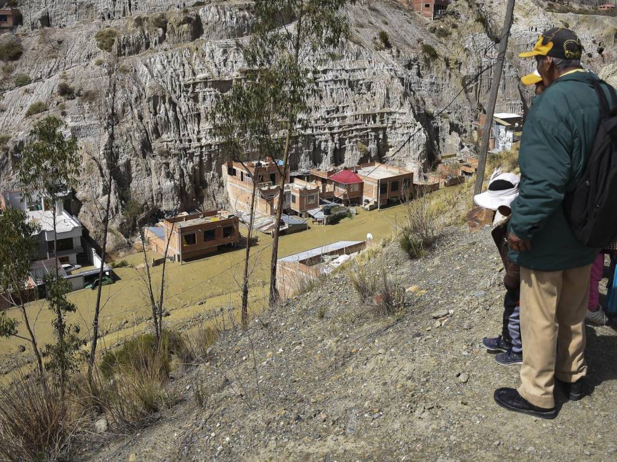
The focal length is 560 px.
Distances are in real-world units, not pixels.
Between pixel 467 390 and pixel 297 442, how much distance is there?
1329 millimetres

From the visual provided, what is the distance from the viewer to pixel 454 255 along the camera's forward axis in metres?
7.78

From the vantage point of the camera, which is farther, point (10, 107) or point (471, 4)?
point (471, 4)

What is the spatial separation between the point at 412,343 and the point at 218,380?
7.72ft

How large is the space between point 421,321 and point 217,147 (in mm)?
33187

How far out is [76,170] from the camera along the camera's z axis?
1444cm

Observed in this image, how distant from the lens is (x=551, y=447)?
11.0 feet

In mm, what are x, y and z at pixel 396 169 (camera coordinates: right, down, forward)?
(6252, -4404, 39294)

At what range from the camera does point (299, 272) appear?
1373cm

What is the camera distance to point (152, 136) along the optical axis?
36764 millimetres

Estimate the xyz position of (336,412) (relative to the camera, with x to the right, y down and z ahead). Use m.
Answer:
(0.23, 1.43, 4.38)

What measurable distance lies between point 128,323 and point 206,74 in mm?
23188

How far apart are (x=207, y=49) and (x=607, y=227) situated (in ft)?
134

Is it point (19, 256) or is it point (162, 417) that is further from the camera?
point (19, 256)

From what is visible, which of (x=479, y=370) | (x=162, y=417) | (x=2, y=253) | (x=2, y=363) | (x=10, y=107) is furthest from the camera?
(x=10, y=107)

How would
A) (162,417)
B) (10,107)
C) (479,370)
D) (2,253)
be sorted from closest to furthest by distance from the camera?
(479,370) → (162,417) → (2,253) → (10,107)

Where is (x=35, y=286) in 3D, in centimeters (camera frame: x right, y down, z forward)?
(-1075, 219, 2205)

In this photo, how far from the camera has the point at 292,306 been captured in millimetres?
8295

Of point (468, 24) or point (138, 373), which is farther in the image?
point (468, 24)

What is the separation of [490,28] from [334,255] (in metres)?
45.5

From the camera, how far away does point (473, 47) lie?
53674mm

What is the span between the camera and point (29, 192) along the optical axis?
565 inches

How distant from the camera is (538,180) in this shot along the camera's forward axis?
3.07m
